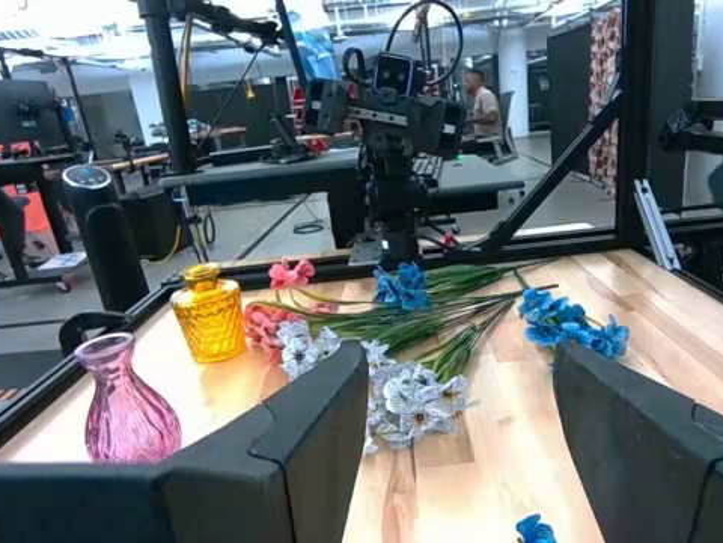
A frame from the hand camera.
**To point the jaws dead-on at the pink vase at (131, 420), how much should they move horizontally and vertically in the gripper frame?
Options: 21.3 cm left, then 15.7 cm down | 21.3 cm right, then 15.7 cm up | 21.3 cm right, then 15.7 cm down | 21.3 cm left, then 15.7 cm up**
21.3 cm left, then 15.7 cm down

**Tool tip moves 40 cm along its heading. Still short of the pink vase at (131, 420) afterwards?
Options: Yes | No**
No

